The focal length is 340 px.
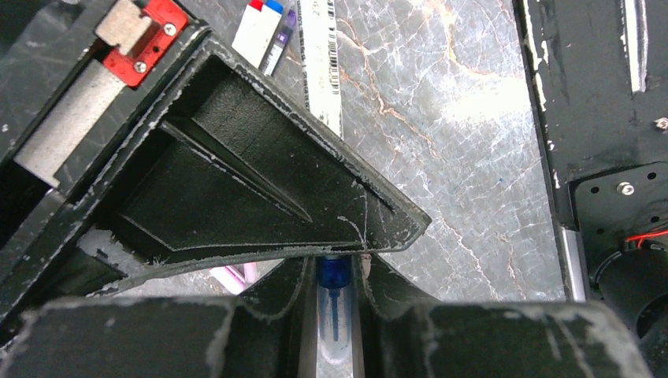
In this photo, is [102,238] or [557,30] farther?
[557,30]

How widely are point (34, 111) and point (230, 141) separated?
0.041 metres

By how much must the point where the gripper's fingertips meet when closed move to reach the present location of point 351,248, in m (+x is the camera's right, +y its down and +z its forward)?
(0.006, 0.000, -0.041)

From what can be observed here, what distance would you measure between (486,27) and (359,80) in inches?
3.98

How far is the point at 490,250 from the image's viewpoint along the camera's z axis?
1.046 feet

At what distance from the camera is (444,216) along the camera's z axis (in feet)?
1.023

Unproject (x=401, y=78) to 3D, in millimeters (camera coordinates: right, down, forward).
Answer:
(50, -89, 271)

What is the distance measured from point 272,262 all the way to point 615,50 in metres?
0.340

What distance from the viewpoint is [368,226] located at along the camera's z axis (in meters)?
0.107

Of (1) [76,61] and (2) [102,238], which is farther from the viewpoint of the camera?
(2) [102,238]

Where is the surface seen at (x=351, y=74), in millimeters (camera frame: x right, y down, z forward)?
(10, -94, 275)

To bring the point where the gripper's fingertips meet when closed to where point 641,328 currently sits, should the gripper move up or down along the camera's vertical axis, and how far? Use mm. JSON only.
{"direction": "down", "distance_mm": 79}

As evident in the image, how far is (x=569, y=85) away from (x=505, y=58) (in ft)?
0.175

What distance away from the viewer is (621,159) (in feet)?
0.885

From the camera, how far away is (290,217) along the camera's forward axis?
0.337ft

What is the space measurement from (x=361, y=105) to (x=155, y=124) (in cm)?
22.1

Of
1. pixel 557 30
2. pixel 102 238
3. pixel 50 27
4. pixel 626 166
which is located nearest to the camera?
pixel 50 27

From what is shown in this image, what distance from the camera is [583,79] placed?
253mm

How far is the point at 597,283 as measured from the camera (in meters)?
0.300

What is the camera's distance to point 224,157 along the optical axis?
0.092m

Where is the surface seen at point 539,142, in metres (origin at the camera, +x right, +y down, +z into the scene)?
(0.164, -0.039, 0.276)

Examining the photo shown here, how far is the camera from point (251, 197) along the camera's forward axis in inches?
3.90

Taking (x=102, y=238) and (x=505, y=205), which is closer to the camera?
(x=102, y=238)

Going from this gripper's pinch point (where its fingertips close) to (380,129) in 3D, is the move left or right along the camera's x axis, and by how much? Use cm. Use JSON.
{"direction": "right", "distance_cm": 3.7}

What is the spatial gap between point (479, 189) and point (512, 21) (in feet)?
0.436

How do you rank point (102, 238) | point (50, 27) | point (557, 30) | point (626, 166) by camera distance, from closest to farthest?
point (50, 27)
point (102, 238)
point (557, 30)
point (626, 166)

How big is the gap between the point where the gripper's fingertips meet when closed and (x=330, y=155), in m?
0.059
